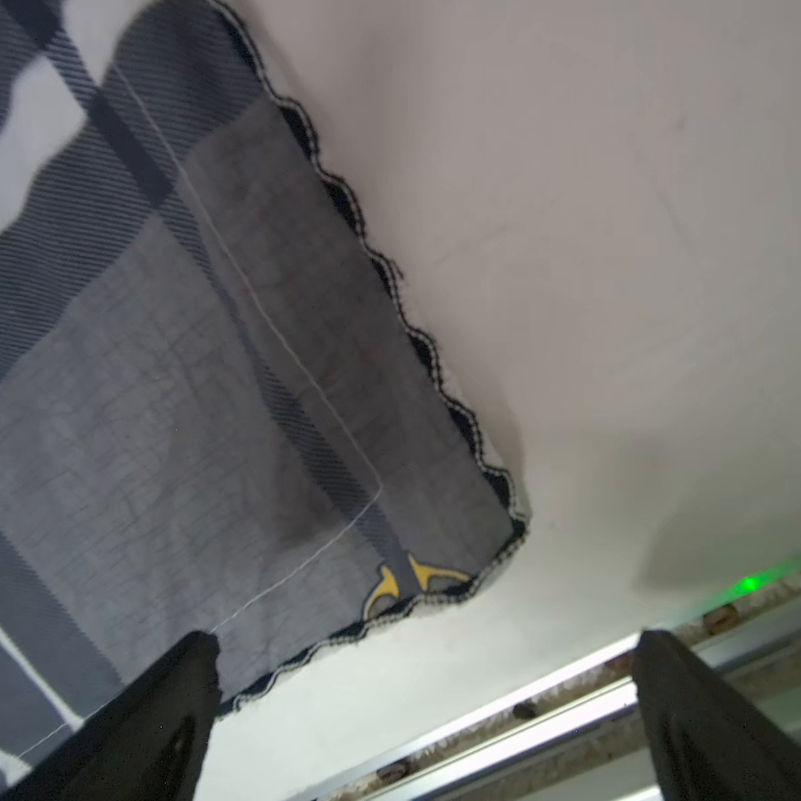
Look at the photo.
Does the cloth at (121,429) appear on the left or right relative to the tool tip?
Hmm, left.
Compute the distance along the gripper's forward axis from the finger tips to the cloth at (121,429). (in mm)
37 millimeters more.
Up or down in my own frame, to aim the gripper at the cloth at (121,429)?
Shift up.
